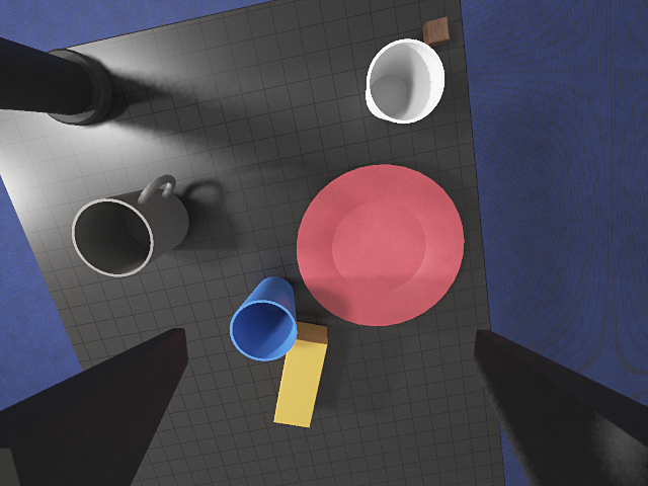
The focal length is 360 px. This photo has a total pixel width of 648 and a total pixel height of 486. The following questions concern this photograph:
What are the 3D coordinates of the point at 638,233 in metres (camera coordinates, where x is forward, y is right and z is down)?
(1.491, 1.297, -0.040)

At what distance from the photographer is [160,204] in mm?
453

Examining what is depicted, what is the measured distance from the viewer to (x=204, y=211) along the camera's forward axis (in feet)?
1.682

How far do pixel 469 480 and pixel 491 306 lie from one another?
1053 mm

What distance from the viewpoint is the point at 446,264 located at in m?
0.523

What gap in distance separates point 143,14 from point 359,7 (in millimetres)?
1188

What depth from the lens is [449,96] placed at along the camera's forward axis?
47.7 cm

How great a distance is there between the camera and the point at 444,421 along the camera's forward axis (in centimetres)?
60.5

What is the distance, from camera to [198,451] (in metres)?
0.617

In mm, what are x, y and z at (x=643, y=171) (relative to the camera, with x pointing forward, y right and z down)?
(1427, 1262, -282)

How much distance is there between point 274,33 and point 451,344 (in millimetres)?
512

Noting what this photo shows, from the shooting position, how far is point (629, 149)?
1405mm

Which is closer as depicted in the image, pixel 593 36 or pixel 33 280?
pixel 593 36

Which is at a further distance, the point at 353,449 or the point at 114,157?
the point at 353,449

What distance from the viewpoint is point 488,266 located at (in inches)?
59.92

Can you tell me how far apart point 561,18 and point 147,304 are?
5.281 feet

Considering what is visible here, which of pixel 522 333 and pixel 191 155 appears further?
pixel 522 333

